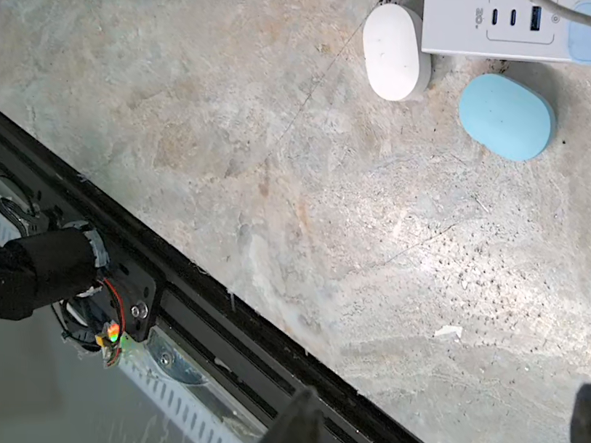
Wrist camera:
which farther the spot at (80, 277) or the spot at (227, 279) = spot at (80, 277)
the spot at (425, 362) camera depth (inches) = 14.0
the spot at (198, 184) z-depth (inches) = 18.7
the spot at (547, 259) depth estimate (inches) = 11.2
the spot at (386, 146) camera depth (inches) = 13.4
